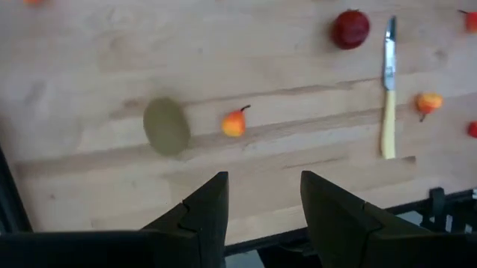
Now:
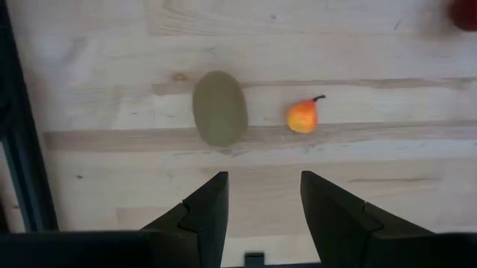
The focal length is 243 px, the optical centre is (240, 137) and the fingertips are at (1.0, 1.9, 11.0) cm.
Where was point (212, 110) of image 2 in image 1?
[160, 128]
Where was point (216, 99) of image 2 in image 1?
[162, 119]
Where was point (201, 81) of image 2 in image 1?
[149, 106]
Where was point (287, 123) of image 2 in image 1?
[223, 130]
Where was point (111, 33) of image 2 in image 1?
[67, 74]
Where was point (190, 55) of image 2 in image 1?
[137, 85]
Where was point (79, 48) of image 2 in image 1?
[39, 89]
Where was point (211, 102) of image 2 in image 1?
[158, 122]
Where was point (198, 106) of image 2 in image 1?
[149, 126]
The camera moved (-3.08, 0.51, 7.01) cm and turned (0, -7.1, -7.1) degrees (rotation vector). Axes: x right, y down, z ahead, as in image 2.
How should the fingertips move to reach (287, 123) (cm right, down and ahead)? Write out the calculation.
Same point in image 1: (223, 130)
Lens distortion: small
Without the rotation = (223, 130) rotated by (0, 7.1, 7.1) degrees = (254, 130)
Shift in x = 254 - 287 = -33 px
Pixels from centre = 254 - 240 = 14 px
Depth = (focal length * move right - pixels from centre * move ahead) / shift = (243 * (-3.08) - 14 * 7.01) / (-33) = (-748.44 - 98.14) / (-33) = -846.58 / (-33) = 25.7 cm
Right of the camera = (x - centre x) * depth / focal length = (287 - 240) * 25.7 / 243 = 5.0 cm
Down from the camera = (y - centre y) * depth / focal length = (123 - 137) * 25.7 / 243 = -1.5 cm
From the fingertips = (right, down, depth) - fingertips = (5.0, -1.5, 25.7) - (1.0, 1.9, 11.0) = (4.0, -3.4, 14.7) cm
If I closed now, would that point be between the fingertips? no
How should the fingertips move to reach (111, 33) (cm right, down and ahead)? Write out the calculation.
Same point in image 1: (67, 74)
Lens distortion: small
Without the rotation = (67, 74) rotated by (0, 7.1, 7.1) degrees = (117, 61)
Shift in y = 61 - 33 = 28 px
Pixels from centre = 61 - 137 = -76 px
Depth = (focal length * move down - pixels from centre * move ahead) / shift = (243 * 0.51 - (-76) * 7.01) / 28 = (123.93 - (-532.76)) / 28 = 656.69 / 28 = 23.5 cm
Right of the camera: about -12.6 cm
Down from the camera: about -10.2 cm
From the fingertips = (right, down, depth) - fingertips = (-12.6, -10.2, 23.5) - (1.0, 1.9, 11.0) = (-13.6, -12.1, 12.5) cm
If I closed now, would that point be between the fingertips? no
